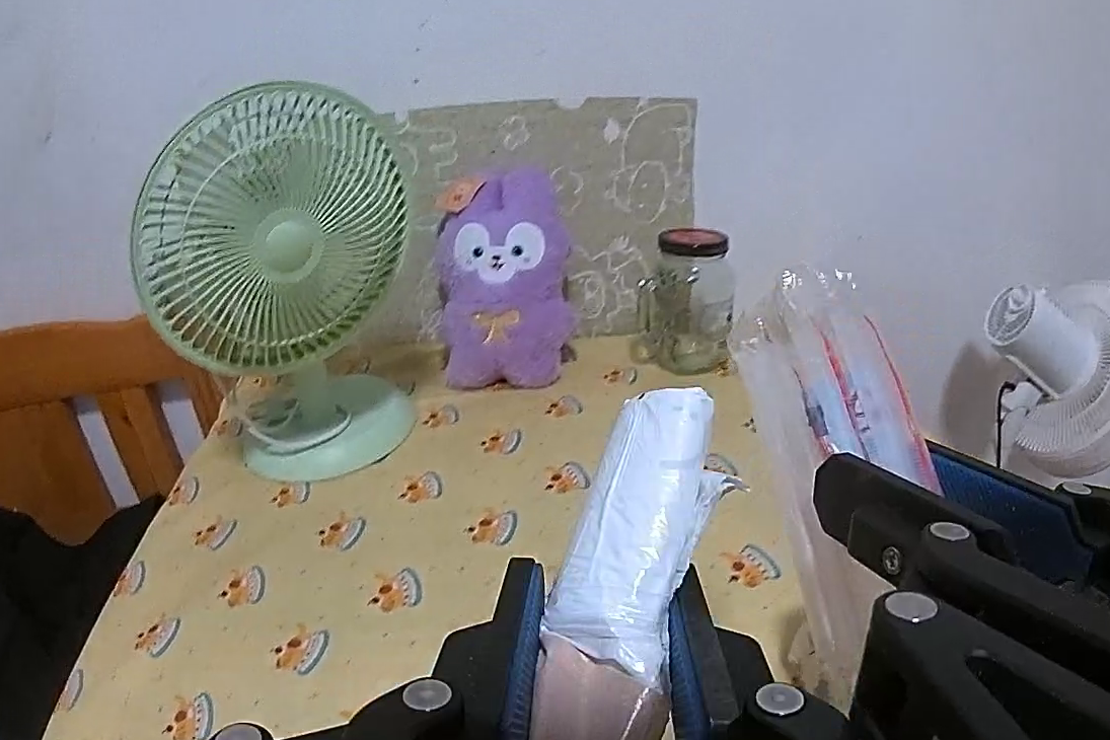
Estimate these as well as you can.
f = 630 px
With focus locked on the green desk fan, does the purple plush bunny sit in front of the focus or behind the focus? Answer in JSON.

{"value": "behind the focus"}

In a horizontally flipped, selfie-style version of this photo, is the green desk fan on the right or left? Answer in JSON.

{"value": "right"}

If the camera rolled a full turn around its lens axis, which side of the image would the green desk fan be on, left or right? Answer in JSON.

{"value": "left"}

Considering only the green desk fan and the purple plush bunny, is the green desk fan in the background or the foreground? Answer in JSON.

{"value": "the foreground"}

